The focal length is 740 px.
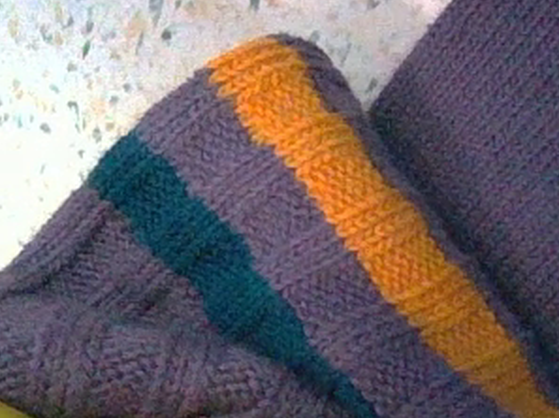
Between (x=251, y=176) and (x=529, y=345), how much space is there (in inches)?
1.64

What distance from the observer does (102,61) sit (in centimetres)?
14.2

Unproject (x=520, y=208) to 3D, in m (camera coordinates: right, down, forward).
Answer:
(0.033, 0.000, 0.100)

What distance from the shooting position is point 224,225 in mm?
95

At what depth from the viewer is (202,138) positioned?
0.313 ft

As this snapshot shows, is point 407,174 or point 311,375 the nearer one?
point 311,375

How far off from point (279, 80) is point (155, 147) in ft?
0.059

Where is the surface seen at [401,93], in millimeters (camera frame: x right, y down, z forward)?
(18, -17, 109)

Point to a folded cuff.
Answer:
[317, 194]

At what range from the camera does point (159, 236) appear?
97 mm

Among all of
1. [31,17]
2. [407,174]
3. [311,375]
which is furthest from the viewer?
[31,17]

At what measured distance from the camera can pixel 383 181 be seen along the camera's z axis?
0.093m

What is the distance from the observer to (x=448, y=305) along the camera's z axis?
0.089m

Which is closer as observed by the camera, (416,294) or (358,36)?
(416,294)

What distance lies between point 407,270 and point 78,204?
4.3cm

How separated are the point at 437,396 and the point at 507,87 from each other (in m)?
0.045

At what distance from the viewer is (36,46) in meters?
0.151

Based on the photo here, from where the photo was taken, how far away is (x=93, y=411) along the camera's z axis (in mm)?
88
